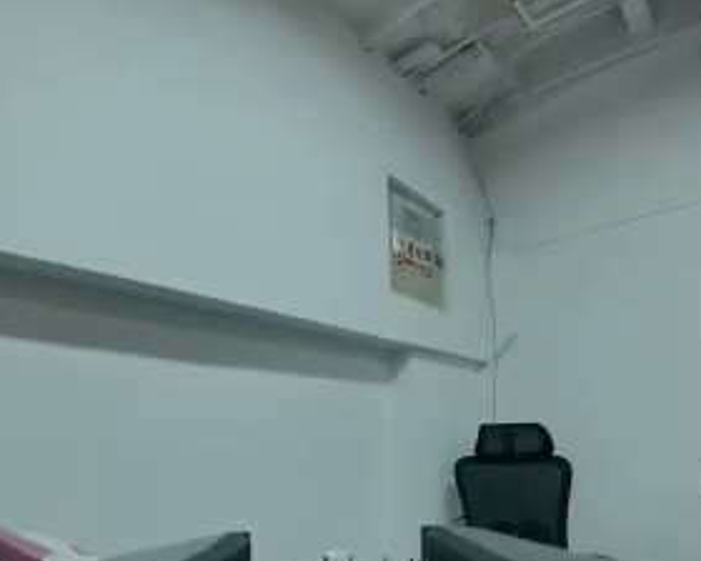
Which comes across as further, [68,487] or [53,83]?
[53,83]

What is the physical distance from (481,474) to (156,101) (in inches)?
69.94

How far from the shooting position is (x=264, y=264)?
1075mm

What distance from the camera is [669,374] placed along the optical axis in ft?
4.546

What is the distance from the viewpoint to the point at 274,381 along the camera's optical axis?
3.836 ft

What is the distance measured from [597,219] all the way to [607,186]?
18.7cm

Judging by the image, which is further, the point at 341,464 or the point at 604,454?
the point at 604,454

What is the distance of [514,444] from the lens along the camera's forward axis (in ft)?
4.911

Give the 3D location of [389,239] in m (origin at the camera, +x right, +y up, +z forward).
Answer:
(0.157, 0.169, 1.551)

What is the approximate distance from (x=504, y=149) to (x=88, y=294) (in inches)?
91.90

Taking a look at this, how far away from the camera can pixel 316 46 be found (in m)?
1.562

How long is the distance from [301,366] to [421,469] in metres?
0.702

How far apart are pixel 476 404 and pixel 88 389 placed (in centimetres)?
175.0

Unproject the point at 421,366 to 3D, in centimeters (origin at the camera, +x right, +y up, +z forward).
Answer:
(31.1, -36.6, 158.2)

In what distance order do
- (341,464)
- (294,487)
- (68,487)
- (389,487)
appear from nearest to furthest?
(68,487)
(294,487)
(341,464)
(389,487)

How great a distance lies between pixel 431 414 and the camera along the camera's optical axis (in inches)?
61.44

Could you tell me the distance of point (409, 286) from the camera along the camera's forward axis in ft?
5.400

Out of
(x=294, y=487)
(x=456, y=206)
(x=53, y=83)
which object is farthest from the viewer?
(x=456, y=206)

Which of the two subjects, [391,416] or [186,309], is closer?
[186,309]

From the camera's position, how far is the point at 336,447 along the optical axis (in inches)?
50.29

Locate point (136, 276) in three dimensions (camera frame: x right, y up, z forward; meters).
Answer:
(-0.493, 0.022, 0.804)

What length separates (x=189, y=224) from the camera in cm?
93.8

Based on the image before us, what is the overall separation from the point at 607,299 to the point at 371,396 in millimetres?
1257
